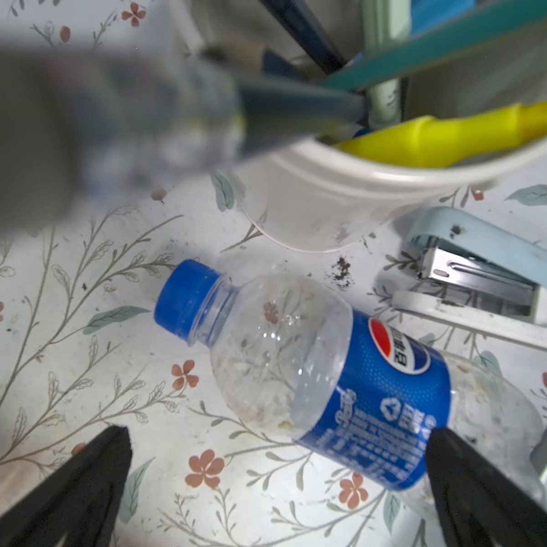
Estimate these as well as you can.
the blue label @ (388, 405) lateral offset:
right: 0.038 metres
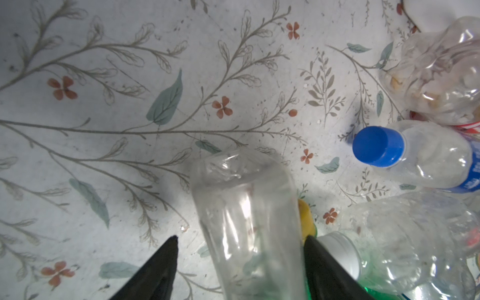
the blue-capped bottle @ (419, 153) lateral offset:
right: 0.141 metres
